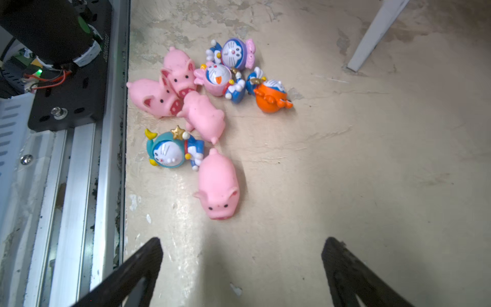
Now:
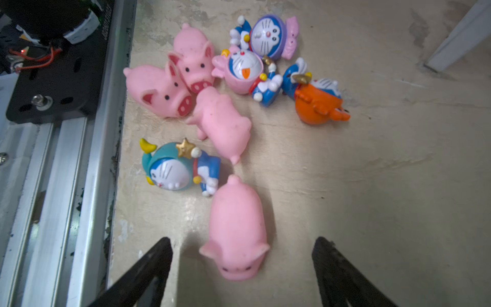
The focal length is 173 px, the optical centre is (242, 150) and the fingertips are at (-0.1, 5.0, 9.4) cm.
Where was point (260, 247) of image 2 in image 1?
[232, 189]
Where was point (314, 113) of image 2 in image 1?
[267, 104]
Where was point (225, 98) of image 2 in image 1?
[204, 97]
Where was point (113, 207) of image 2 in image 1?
[124, 187]
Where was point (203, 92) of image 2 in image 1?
[188, 94]
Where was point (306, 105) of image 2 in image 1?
[261, 98]
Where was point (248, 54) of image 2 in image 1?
[220, 66]
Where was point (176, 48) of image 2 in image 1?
[166, 65]
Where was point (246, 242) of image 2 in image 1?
[223, 188]
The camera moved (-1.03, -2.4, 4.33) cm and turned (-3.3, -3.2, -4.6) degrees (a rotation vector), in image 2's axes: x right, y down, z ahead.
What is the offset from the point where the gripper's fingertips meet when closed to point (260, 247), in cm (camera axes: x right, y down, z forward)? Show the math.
Same point in image 1: (232, 189)
Lens distortion: small
Without the rotation = (232, 189) rotated by (3.3, 3.2, 4.6) degrees = (239, 178)
Disparity in y = 178 - 247 = -69 px
Pixels from centre = 178 - 150 = 28 px
Depth = (focal length * move down - pixels from centre * move ahead) / disparity = (173 * (-2.4) - 28 * 4.33) / (-69) = (-415.2 - 121.24) / (-69) = -536.44 / (-69) = 7.8 cm
Right of the camera ~ 0.8 cm
Down from the camera ~ 4.0 cm
Offset = (right, down, depth) - fingertips = (0.8, 4.0, 7.8) - (-0.1, 5.0, 9.4) = (0.9, -1.0, -1.6) cm
Is that point where the fingertips would close? maybe
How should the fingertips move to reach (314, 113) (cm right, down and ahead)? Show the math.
Same point in image 1: (267, 104)
Lens distortion: small
Without the rotation = (267, 104) rotated by (3.3, 3.2, 4.6) degrees = (282, 95)
Disparity in x = 282 - 314 = -32 px
Pixels from centre = 282 - 242 = 40 px
Depth = (focal length * move right - pixels from centre * move ahead) / disparity = (173 * (-1.03) - 40 * 4.33) / (-32) = (-178.19 - 173.2) / (-32) = -351.39 / (-32) = 11.0 cm
Right of the camera ~ 4.5 cm
Down from the camera ~ -2.2 cm
Offset = (right, down, depth) - fingertips = (4.5, -2.2, 11.0) - (-0.1, 5.0, 9.4) = (4.6, -7.2, 1.6) cm
Is that point where the fingertips would close? no
